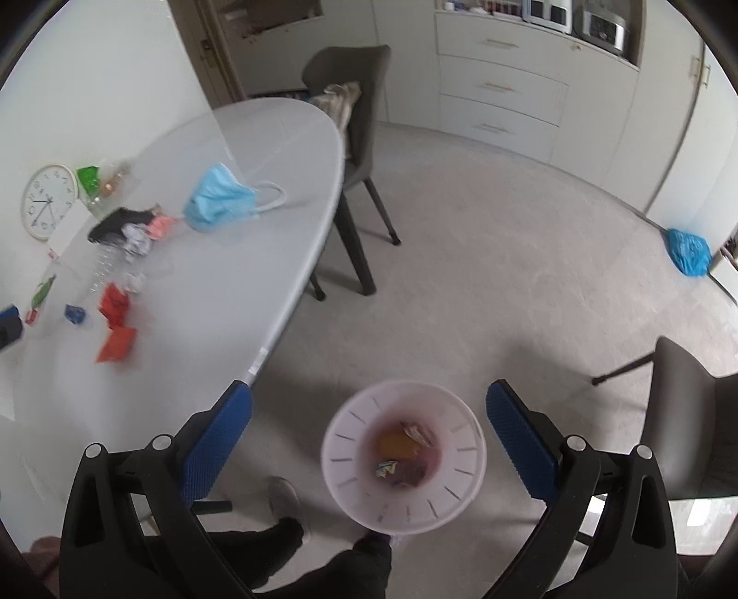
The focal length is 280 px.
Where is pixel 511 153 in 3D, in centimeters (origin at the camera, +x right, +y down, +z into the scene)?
(95.7, -101.3, 152.8)

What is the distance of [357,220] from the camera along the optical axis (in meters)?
1.36

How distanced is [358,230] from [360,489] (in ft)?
3.68

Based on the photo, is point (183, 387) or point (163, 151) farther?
point (163, 151)

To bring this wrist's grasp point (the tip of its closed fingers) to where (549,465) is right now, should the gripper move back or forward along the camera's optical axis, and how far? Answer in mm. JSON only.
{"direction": "back", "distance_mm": 70}

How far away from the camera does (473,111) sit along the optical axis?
1408mm

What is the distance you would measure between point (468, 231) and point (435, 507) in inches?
45.28

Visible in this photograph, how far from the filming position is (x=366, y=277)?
101.6 centimetres

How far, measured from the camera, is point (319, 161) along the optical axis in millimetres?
388

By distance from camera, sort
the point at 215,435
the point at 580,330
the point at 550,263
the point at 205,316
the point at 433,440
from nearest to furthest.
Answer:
the point at 215,435 < the point at 205,316 < the point at 433,440 < the point at 580,330 < the point at 550,263

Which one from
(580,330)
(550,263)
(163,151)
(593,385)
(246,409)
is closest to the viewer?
(246,409)

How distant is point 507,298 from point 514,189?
2.445ft

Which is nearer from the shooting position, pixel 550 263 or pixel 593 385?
pixel 593 385

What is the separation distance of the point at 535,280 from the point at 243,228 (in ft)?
3.75

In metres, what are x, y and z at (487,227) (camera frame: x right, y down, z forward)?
(0.565, -0.368, 1.236)

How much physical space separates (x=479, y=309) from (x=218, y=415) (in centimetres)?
107.4

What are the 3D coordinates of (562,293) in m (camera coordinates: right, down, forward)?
(0.837, -0.047, 1.017)

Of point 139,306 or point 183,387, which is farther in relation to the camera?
point 139,306

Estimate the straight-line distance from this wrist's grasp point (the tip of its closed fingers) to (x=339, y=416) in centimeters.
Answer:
31.9

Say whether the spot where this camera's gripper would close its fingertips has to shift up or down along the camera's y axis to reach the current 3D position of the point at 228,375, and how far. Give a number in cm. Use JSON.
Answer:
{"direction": "down", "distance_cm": 3.0}

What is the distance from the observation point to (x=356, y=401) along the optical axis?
43.0cm

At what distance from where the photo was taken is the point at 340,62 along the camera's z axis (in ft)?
2.32

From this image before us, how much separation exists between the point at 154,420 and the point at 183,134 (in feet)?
2.93

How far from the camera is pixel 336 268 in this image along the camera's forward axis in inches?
48.18

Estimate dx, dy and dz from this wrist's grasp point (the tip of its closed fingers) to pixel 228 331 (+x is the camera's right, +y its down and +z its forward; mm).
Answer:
(-142, -9, 133)

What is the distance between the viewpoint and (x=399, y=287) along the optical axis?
1137mm

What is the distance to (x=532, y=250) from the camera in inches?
45.00
